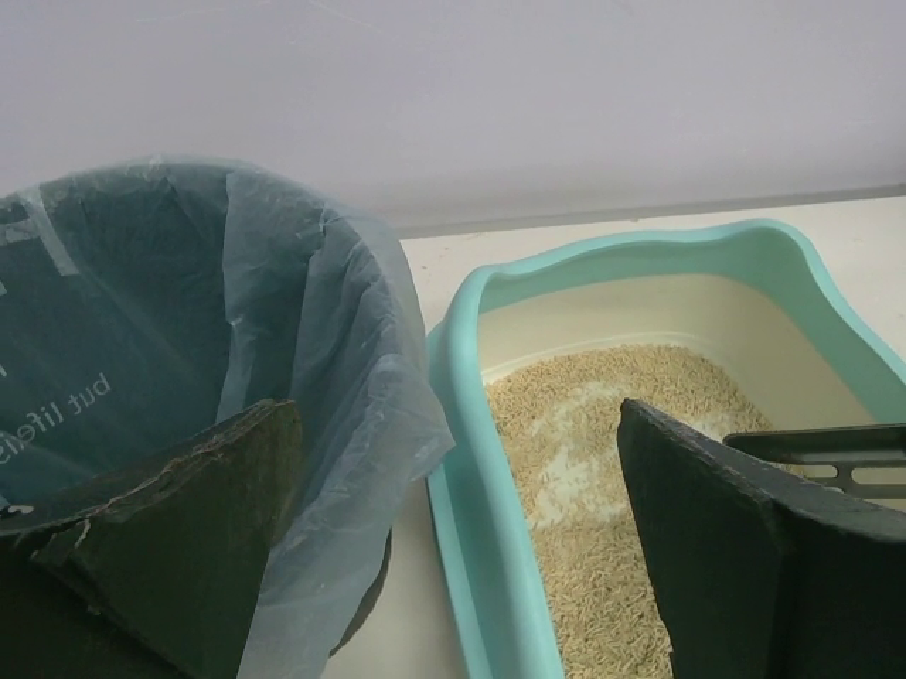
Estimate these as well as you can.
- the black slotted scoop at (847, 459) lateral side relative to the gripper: Right
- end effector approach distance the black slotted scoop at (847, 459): 5 centimeters
